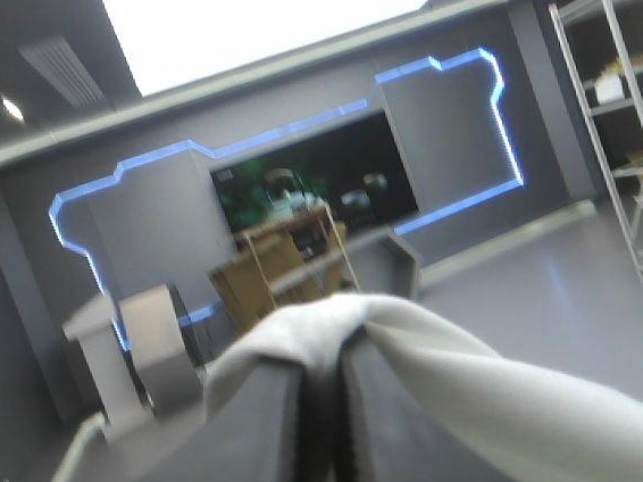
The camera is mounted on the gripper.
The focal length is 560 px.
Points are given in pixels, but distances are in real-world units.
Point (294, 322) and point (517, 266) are 489 centimetres apart.
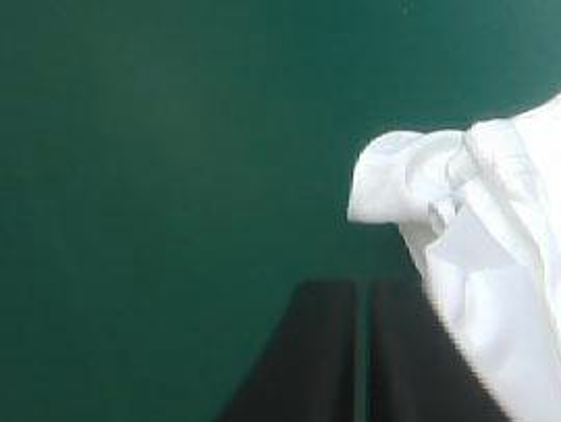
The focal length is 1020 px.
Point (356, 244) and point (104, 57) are 16 centimetres apart.
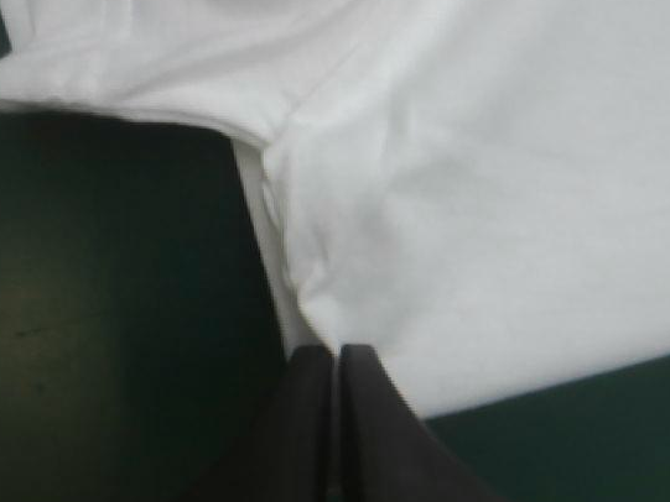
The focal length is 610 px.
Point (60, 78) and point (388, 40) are 7 centimetres apart.
